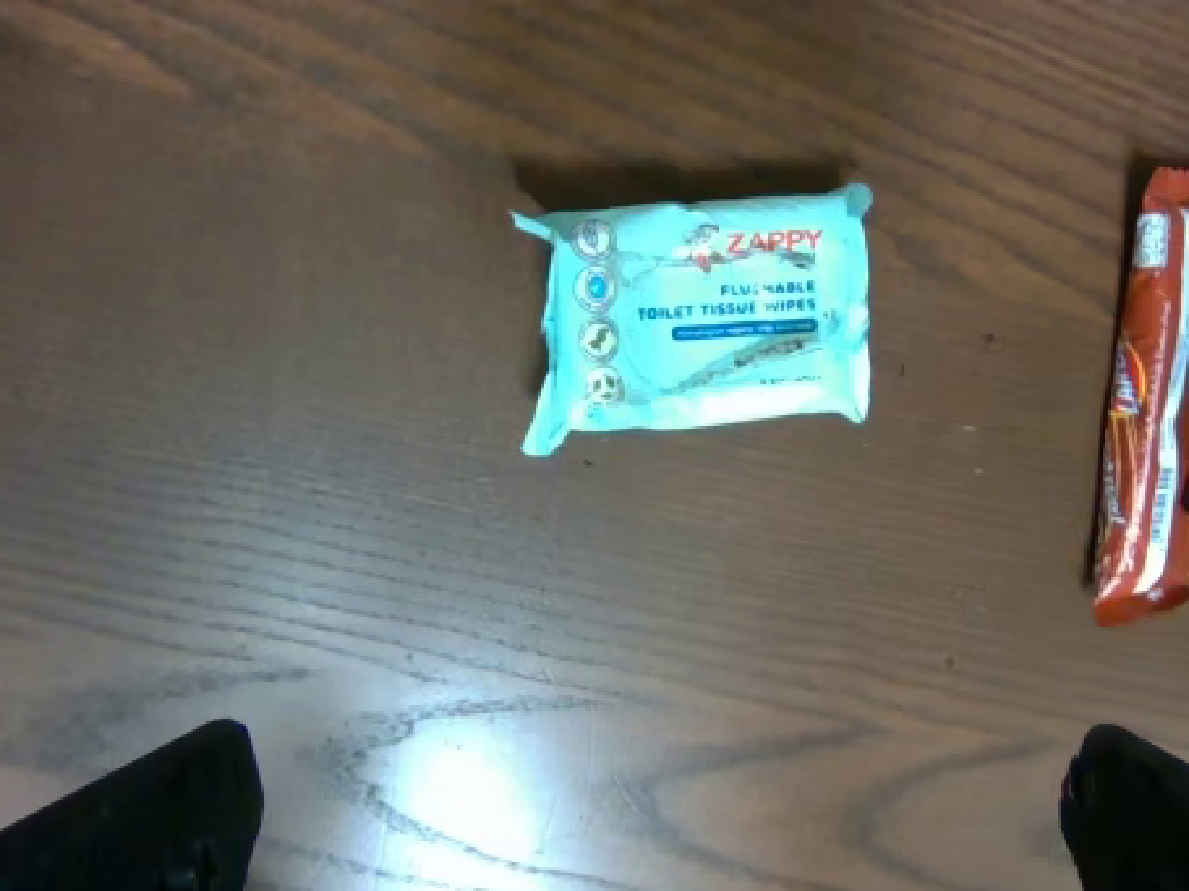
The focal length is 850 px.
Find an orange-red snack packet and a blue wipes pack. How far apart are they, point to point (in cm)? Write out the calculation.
Orange-red snack packet: pixel (1169, 343), depth ≈ 33.5 cm
Blue wipes pack: pixel (706, 325), depth ≈ 27.5 cm
Offset across the image ≈ 18.8 cm
Depth offset = 33.5 - 27.5 = 6.0 cm
Distance = sqrt(offset across the image^2 + depth offset^2) = sqrt(18.8^2 + 6.0^2) = 19.7 cm
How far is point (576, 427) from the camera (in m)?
0.279
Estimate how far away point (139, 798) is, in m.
0.079
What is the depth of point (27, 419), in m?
0.266
